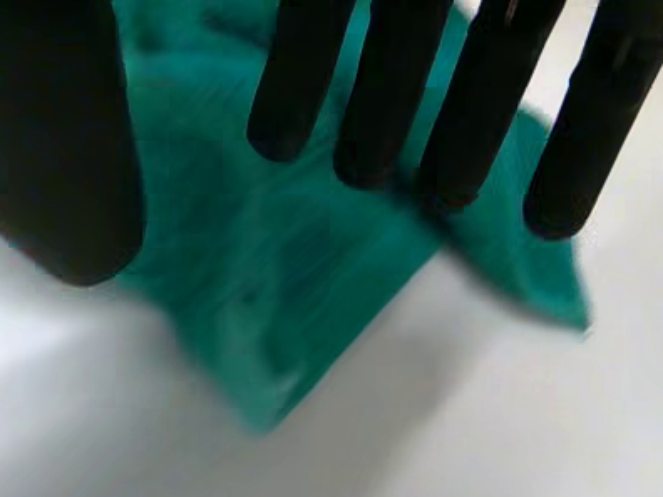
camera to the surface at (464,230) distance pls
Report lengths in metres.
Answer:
about 0.254 m
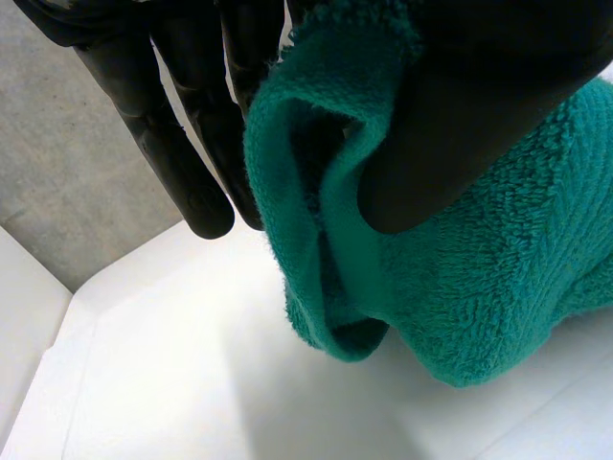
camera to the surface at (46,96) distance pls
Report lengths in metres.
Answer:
about 0.519 m
